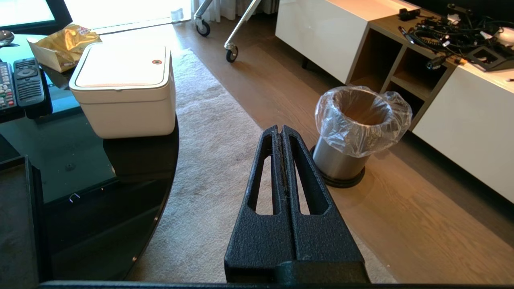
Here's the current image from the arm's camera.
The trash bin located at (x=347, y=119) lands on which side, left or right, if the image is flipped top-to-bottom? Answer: right
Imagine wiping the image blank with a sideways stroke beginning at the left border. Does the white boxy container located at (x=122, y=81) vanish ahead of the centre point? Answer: yes
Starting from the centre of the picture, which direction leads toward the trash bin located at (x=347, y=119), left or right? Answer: right
